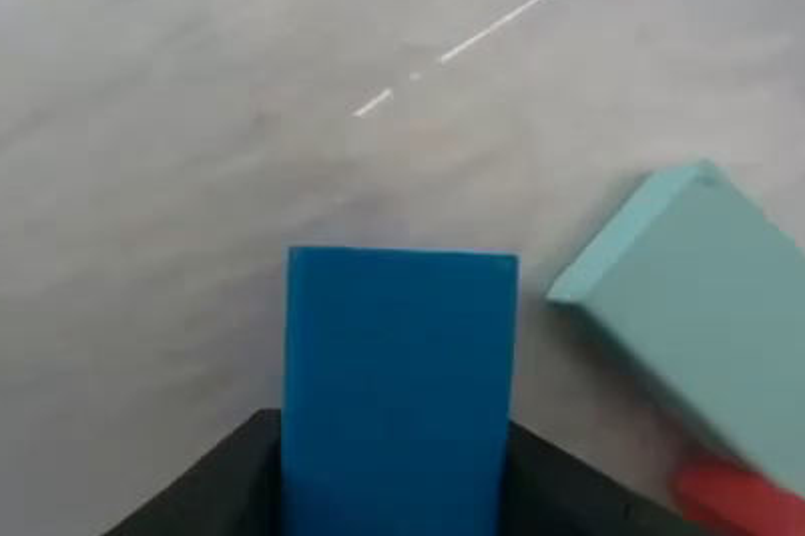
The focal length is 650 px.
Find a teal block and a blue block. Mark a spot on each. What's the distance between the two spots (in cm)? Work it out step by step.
Teal block: pixel (751, 342), depth ≈ 9.9 cm
Blue block: pixel (400, 316), depth ≈ 8.4 cm
Difference across the image ≈ 5.6 cm
Depth difference = 9.9 - 8.4 = 1.5 cm
Distance = sqrt(difference across the image^2 + depth difference^2) = sqrt(5.6^2 + 1.5^2) = 5.8 cm
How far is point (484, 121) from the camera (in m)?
0.109
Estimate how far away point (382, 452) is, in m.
0.086
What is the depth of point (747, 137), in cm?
11.0
